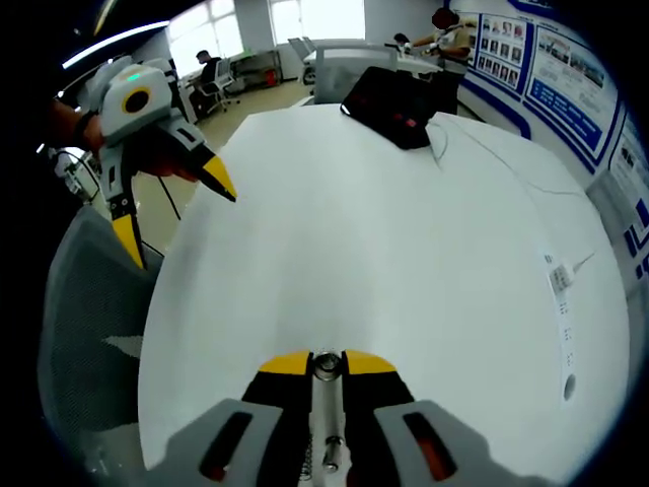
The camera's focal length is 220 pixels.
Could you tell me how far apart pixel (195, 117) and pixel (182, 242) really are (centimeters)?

352.2 cm

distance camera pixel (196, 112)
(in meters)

2.432 m

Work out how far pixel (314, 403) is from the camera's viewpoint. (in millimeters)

152 mm

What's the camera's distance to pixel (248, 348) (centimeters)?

18.1 cm

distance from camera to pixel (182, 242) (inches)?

10.0 in

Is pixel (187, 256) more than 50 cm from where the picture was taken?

no

